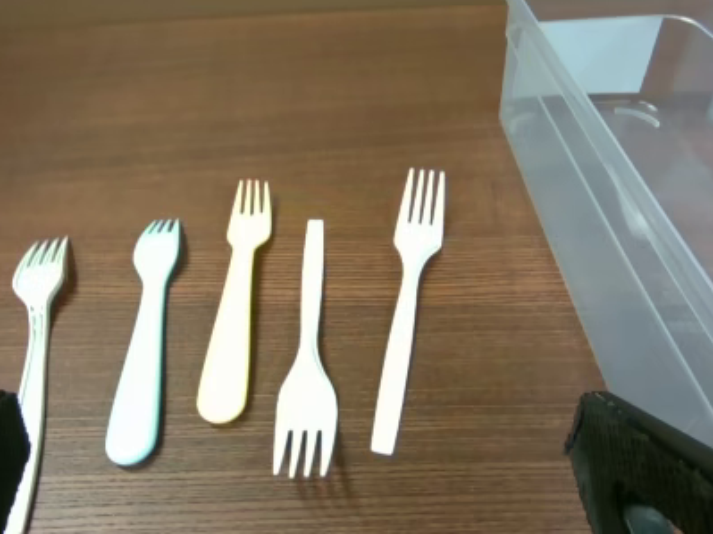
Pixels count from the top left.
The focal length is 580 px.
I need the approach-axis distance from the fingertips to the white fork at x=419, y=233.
22.6 cm forward.
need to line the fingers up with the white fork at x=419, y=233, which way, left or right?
Looks like right.
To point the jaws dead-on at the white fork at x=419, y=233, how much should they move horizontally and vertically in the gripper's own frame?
It's 6.8 cm right and 8.5 cm down.
